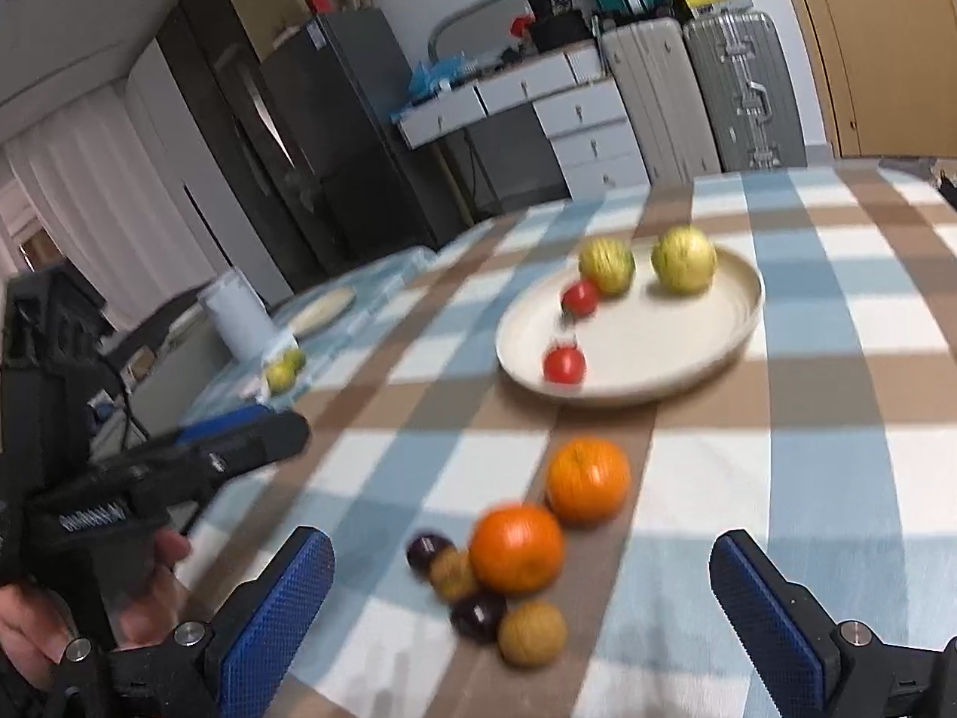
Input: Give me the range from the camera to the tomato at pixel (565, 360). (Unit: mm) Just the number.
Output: 292
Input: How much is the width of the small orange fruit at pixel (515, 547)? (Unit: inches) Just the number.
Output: 1.6
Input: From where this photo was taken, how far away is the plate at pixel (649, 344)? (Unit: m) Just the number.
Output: 0.312
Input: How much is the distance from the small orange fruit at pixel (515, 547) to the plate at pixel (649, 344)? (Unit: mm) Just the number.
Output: 186
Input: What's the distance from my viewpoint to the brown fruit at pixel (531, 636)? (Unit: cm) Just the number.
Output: 16.6
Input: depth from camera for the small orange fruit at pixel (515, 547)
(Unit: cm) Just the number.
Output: 18.6
